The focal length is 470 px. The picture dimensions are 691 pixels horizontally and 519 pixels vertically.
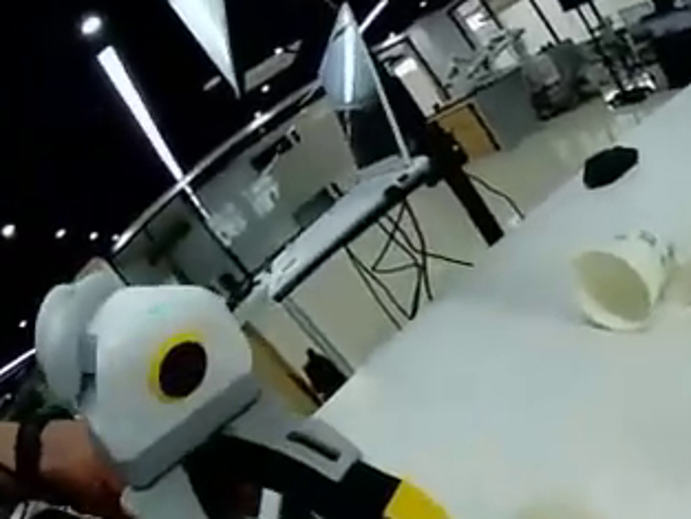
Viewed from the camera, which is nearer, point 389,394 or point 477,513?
point 477,513

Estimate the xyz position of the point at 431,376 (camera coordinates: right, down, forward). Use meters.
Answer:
(0.086, 0.117, 0.450)

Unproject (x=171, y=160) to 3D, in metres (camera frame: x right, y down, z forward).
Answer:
(-2.239, -1.340, 5.577)

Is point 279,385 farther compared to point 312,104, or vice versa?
point 312,104

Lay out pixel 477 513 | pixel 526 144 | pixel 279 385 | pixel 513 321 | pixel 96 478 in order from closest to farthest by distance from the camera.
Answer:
1. pixel 96 478
2. pixel 477 513
3. pixel 513 321
4. pixel 279 385
5. pixel 526 144

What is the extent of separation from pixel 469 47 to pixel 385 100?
572.8cm

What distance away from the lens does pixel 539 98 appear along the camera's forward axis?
15.287 feet

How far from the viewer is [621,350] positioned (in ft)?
0.974

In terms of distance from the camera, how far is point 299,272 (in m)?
0.587

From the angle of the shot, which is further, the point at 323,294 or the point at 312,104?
the point at 312,104

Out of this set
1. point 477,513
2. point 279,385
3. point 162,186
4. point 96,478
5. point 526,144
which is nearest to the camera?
point 96,478

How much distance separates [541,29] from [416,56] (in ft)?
5.442

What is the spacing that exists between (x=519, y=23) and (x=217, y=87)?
3.571 m

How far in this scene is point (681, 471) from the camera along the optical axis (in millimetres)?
183

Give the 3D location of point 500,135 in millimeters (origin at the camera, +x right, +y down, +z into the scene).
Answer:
(1539, -1357, 4596)

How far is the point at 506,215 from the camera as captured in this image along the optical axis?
9.702ft

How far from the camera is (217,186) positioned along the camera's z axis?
6.031m

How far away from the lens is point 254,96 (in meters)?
5.928

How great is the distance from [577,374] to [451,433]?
114 mm

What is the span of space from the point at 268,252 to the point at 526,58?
3.981 metres

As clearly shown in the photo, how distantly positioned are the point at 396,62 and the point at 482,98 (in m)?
1.710

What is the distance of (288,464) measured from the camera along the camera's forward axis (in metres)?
0.196

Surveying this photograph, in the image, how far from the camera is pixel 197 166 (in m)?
5.909
